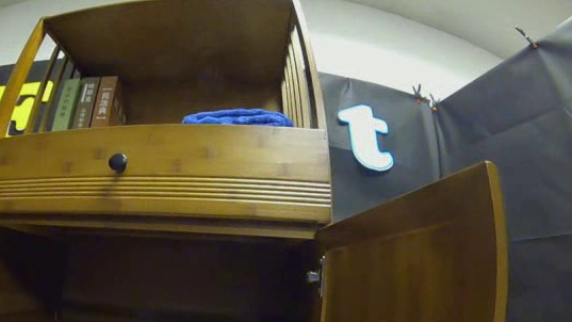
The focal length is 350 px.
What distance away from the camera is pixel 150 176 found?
1.412 ft

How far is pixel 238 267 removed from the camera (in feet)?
2.499

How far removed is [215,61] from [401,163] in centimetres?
73.6

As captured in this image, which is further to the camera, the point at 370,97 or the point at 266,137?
the point at 370,97

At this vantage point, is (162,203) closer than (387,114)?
Yes

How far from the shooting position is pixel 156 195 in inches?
16.49

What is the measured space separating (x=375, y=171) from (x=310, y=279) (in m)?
0.810

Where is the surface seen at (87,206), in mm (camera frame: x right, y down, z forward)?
(-261, 59, 396)

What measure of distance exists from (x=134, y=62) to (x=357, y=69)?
37.55 inches

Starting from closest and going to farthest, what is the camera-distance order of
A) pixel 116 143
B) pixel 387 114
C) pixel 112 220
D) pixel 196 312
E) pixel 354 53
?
1. pixel 112 220
2. pixel 116 143
3. pixel 196 312
4. pixel 387 114
5. pixel 354 53

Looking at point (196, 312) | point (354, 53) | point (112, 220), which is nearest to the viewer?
point (112, 220)

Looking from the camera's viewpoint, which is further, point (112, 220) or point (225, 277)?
point (225, 277)

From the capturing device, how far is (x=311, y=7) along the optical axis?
177.0cm

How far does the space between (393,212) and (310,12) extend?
1.747m

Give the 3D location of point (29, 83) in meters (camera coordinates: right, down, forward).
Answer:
(-0.837, -0.378, 0.936)

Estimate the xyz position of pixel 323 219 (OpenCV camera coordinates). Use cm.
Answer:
(4.9, 8.2, 43.8)

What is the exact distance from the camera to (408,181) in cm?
118.6

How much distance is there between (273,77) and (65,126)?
57.0 cm

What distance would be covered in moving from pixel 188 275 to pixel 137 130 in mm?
440

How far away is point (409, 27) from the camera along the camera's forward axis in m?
1.972

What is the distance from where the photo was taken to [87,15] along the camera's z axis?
66.1 centimetres

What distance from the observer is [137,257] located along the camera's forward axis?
714mm

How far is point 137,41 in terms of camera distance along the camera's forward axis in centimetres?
77.7
